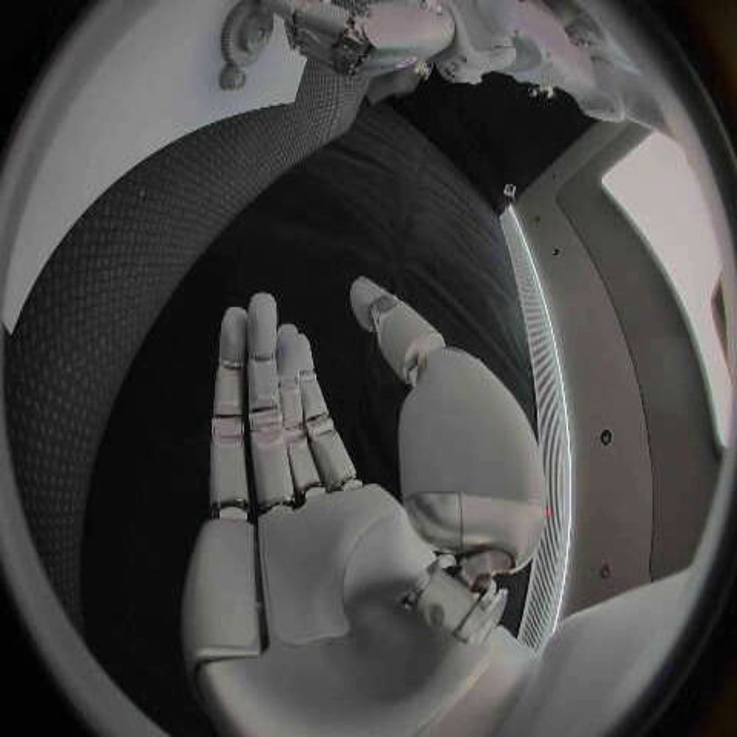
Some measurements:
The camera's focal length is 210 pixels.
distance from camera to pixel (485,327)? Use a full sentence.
The estimated depth of pixel (485,327) from the camera is 1.137 m.

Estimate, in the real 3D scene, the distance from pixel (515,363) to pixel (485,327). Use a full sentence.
In the real scene, pixel (515,363) and pixel (485,327) are separated by 0.435 m, point to point.

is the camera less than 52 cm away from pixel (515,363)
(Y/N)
N.

